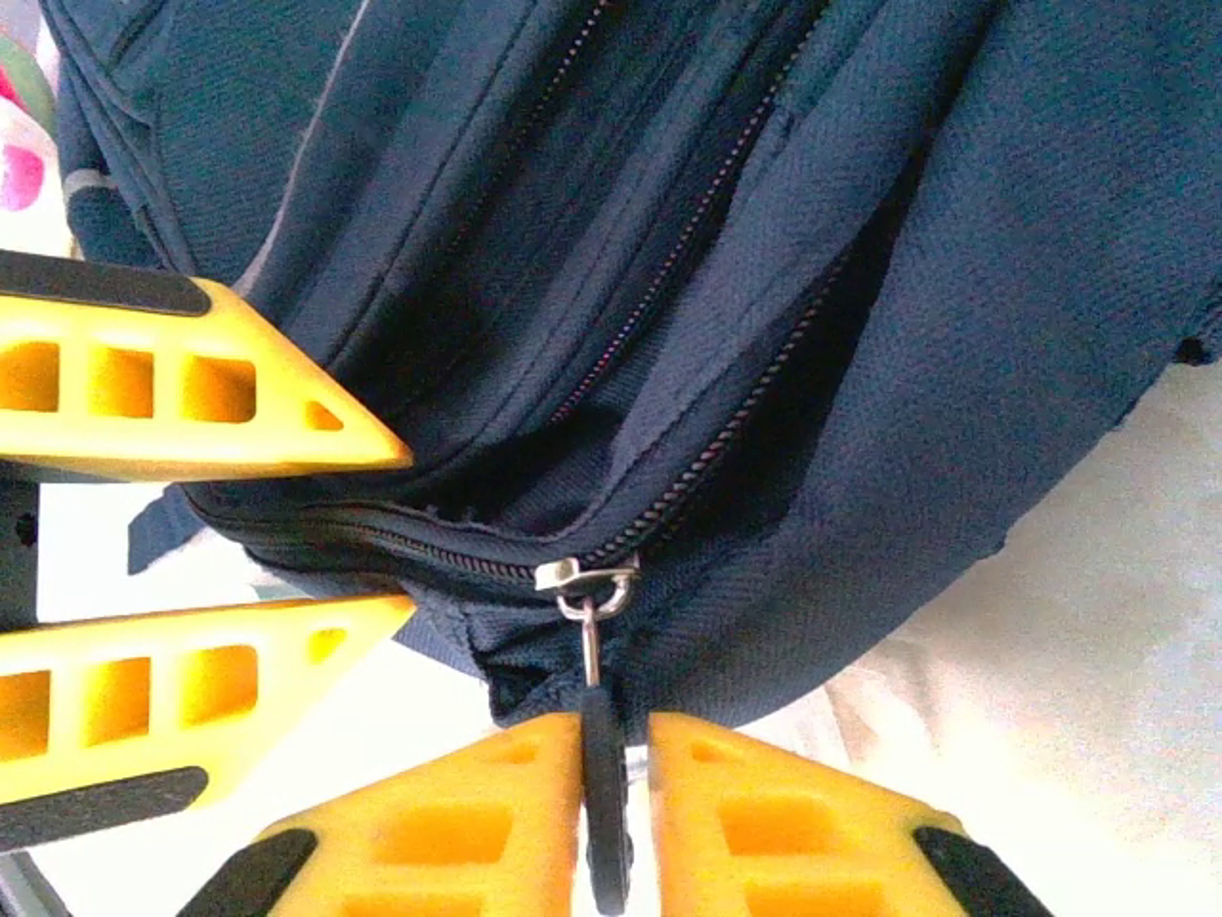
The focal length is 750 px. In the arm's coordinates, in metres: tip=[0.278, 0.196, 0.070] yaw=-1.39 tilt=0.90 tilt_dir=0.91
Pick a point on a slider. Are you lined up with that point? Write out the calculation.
Slider: at (583, 572)
Going straight down, the gripper lands at: (816, 701)
Offset right in the image ≈ -0.003 m
Offset up in the image ≈ 0.022 m
Image right, in the arm's axes = (cos(yaw), sin(yaw)) = (cos(-1.39), sin(-1.39)) = (0.180, -0.984)
Image up, in the arm's axes = (-sin(yaw), cos(yaw)) = (0.984, 0.180)
Move = offset right × image right + offset up × image up = -0.003 × (0.180, -0.984) + 0.022 × (0.984, 0.180) = (0.021, 0.007) m
New position = tip + move = (0.278, 0.196) + (0.021, 0.007) = (0.299, 0.203) m
Length of the move = √(0.021² + 0.007²) = 0.022 m
Lined up (within 0.02 m)? 0.022 ≥ 0.02, so no
